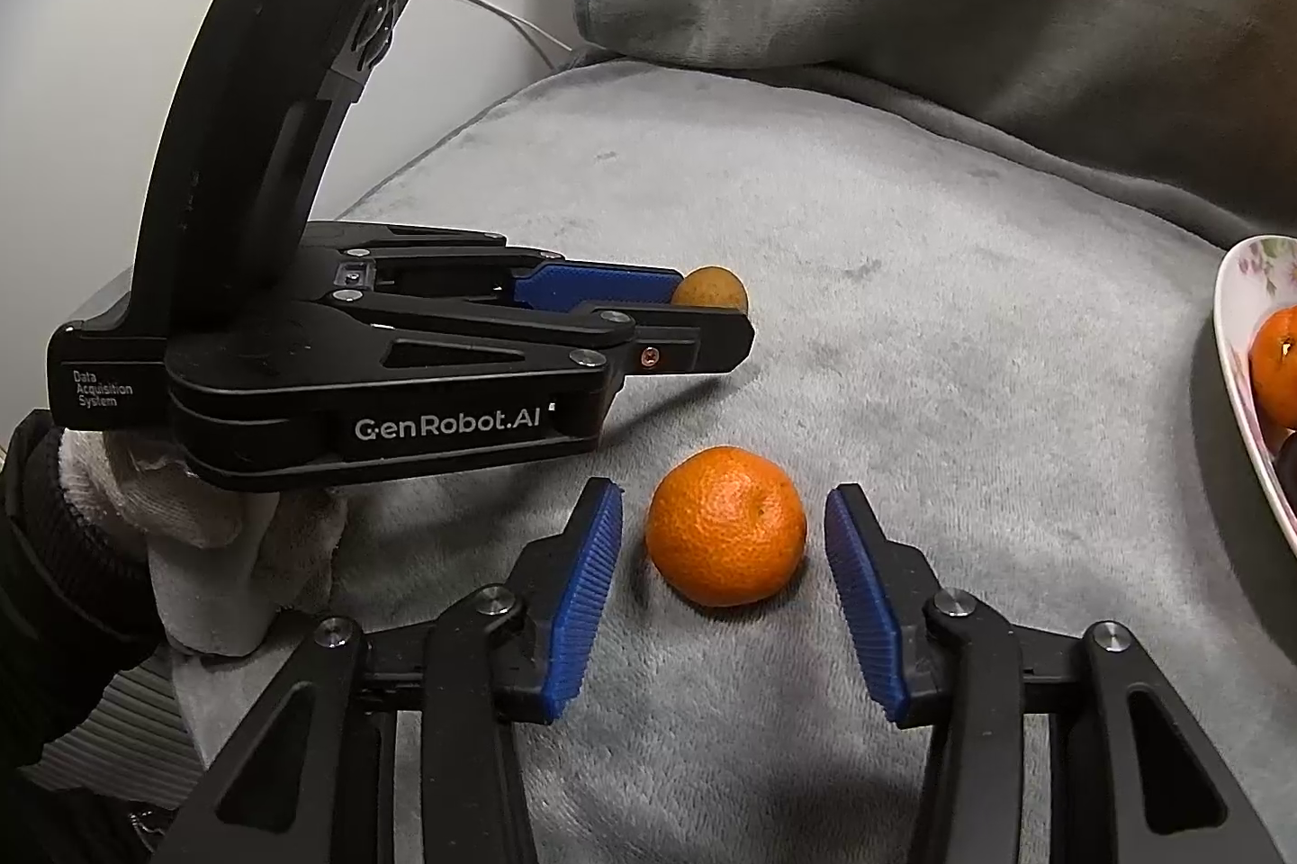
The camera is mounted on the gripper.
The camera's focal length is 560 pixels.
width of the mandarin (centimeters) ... 3.6
